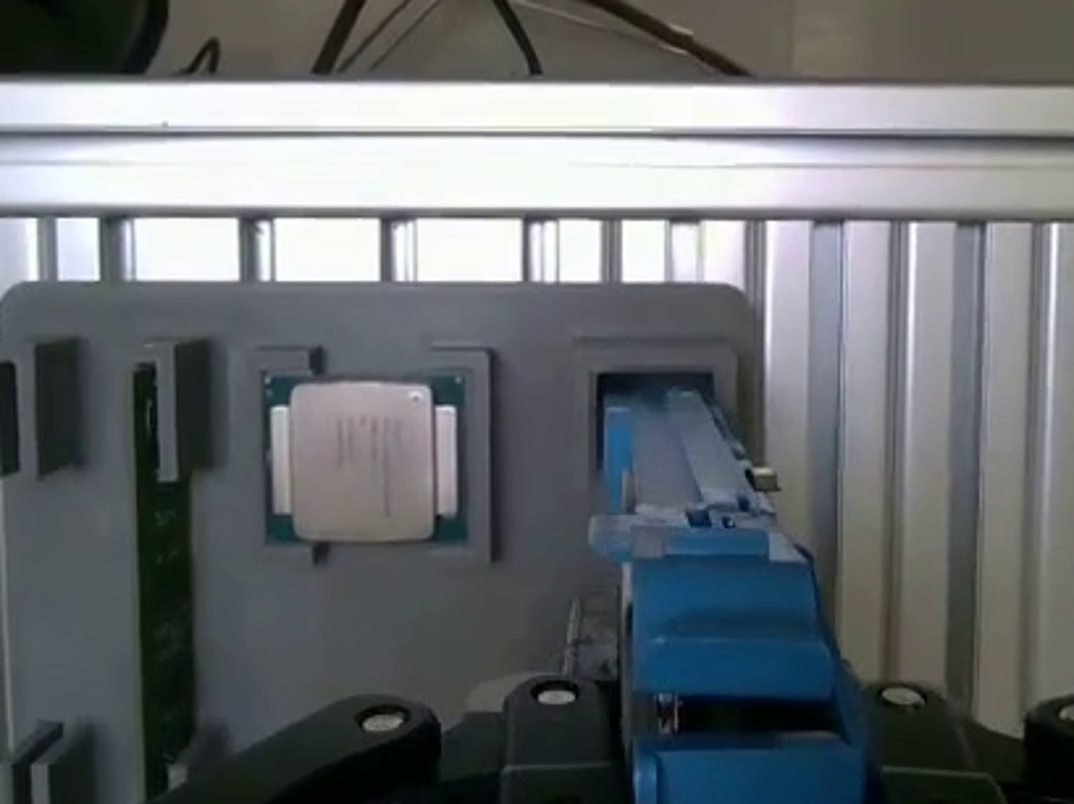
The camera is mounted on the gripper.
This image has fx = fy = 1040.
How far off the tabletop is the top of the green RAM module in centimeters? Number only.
2.5

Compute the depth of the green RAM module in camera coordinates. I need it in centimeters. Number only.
27.3

